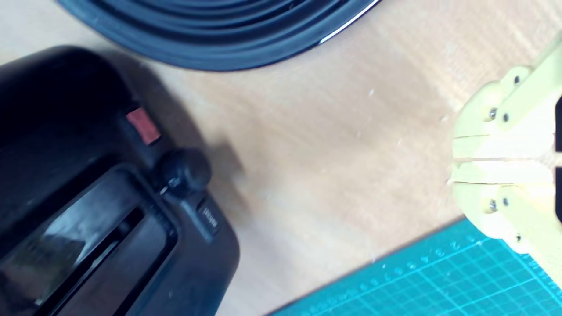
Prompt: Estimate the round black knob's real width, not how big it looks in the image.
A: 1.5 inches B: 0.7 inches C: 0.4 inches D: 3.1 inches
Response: A

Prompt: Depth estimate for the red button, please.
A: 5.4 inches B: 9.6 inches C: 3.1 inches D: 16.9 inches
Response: B

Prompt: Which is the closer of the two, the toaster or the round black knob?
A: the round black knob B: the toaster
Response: B

